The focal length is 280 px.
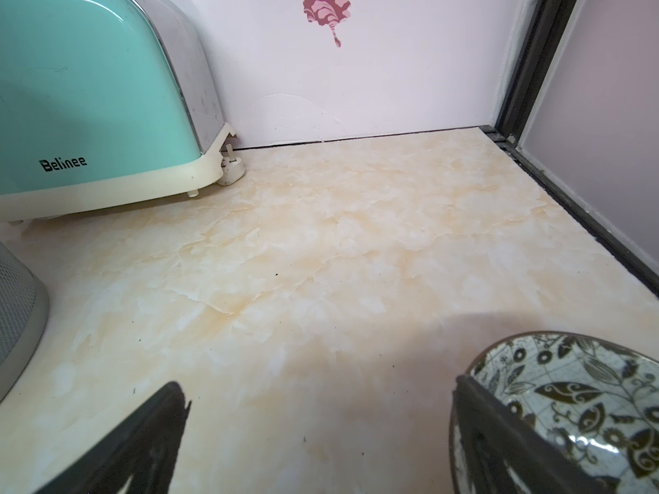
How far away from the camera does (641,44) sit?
0.904 feet

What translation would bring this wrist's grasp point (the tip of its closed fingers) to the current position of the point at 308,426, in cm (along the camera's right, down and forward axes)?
(-1.0, 5.2, 7.2)

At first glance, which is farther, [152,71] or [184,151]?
[184,151]

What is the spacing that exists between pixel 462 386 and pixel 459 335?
4.74 inches

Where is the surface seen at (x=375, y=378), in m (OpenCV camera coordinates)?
(0.030, 0.080, 0.186)

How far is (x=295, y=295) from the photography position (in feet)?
0.761

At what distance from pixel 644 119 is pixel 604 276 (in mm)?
171

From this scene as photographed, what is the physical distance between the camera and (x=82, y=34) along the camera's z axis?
0.714 ft

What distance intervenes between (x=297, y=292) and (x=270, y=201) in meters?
0.132

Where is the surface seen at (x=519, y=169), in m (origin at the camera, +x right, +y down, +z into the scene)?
(0.231, -0.088, 0.343)

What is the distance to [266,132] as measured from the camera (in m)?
0.462

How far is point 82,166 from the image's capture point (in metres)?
0.267

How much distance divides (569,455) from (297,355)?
154 millimetres

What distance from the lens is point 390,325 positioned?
0.210 meters

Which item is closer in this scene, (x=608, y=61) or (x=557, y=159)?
(x=608, y=61)

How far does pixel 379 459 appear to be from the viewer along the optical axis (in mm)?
158

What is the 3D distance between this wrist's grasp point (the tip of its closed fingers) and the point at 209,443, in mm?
112

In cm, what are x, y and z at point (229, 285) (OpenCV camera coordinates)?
(-8.9, 3.1, 24.3)

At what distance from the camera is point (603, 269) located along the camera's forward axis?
0.236 m

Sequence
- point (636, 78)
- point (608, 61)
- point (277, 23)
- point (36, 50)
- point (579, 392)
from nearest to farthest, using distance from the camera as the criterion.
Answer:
point (579, 392)
point (36, 50)
point (636, 78)
point (608, 61)
point (277, 23)

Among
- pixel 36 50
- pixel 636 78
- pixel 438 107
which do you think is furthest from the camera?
pixel 438 107

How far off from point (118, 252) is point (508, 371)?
34.6 cm

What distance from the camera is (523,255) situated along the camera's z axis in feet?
0.820

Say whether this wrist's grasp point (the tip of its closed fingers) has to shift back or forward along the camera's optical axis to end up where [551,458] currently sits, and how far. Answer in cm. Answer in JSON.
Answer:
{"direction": "back", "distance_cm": 3.3}

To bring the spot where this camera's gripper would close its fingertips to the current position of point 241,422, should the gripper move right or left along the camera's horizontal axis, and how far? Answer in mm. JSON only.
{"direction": "left", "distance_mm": 51}

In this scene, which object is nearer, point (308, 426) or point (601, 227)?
point (308, 426)

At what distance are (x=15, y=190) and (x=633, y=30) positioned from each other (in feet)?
2.121
